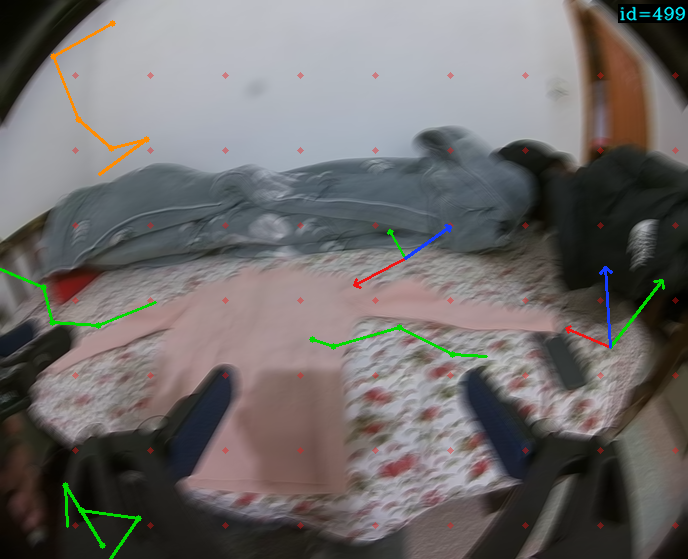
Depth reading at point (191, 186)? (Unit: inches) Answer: 26.4 inches
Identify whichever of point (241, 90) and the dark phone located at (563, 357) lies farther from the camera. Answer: point (241, 90)
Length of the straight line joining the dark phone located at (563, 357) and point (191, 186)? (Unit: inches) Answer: 40.2 inches
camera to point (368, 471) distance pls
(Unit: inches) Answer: 10.3 inches
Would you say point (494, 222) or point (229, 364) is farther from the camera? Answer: point (494, 222)
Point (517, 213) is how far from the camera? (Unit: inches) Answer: 24.6 inches
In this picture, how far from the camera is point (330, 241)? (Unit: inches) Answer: 27.4 inches
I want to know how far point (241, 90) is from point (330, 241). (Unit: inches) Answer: 27.9 inches
